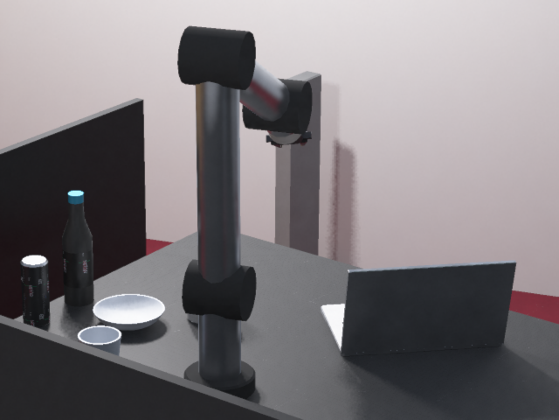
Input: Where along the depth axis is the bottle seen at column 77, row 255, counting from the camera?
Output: 3.69 m
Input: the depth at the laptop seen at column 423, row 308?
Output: 3.48 m
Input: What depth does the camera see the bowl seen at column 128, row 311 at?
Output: 3.69 m
